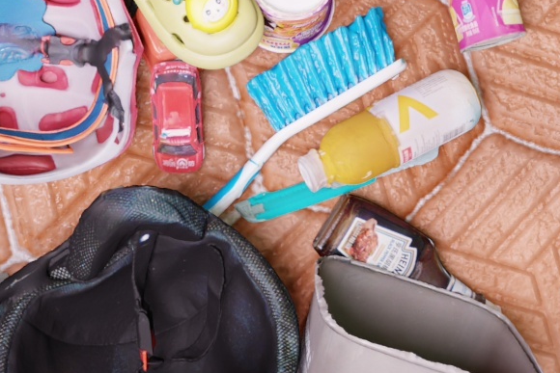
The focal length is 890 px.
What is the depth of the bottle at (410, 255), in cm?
88.3
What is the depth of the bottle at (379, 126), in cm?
88.0
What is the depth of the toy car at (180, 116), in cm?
85.6
